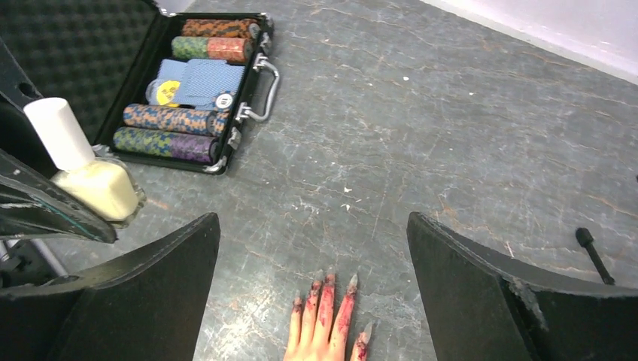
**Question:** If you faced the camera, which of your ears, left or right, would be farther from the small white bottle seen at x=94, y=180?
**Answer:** left

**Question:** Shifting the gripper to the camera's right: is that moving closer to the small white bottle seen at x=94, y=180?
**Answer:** no

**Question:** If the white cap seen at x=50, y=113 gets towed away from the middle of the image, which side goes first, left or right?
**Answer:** left

